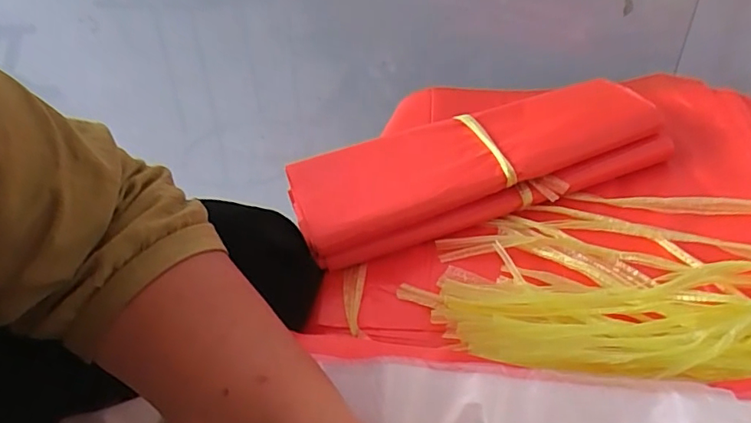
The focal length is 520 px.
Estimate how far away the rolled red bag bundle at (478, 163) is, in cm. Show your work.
Edge pixels: (299, 224), (656, 107)
Real span ≈ 36.4 cm
Span in the image = √((656 − 299)² + (224 − 107)²) = 376 px
Distance from the camera = focal length × real span ÷ span in the image = 520 × 36.4 ÷ 376 = 50.3 cm
